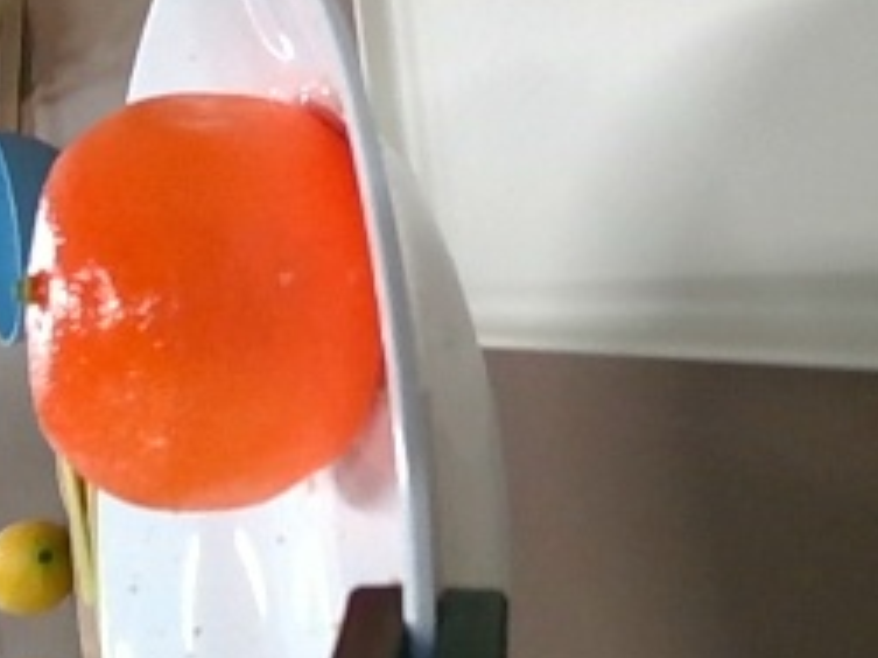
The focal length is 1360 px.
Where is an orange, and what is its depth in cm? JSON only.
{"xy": [201, 299], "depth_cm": 20.0}
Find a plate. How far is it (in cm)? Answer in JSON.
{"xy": [222, 603], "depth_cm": 28.9}
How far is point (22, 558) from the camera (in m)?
0.909
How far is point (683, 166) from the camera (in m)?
0.347
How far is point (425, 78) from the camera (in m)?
0.457
